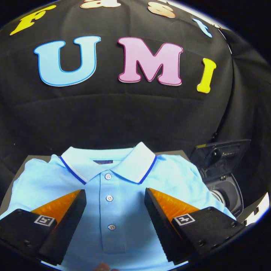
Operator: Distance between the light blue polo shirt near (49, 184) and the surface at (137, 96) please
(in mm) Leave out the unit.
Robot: 607
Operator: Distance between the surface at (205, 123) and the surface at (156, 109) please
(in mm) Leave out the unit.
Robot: 468
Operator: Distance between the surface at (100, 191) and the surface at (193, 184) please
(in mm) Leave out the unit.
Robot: 146
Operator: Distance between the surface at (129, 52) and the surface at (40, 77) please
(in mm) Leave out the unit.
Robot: 459
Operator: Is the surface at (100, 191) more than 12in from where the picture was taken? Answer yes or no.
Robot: No
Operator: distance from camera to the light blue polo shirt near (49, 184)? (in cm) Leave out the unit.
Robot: 14.3
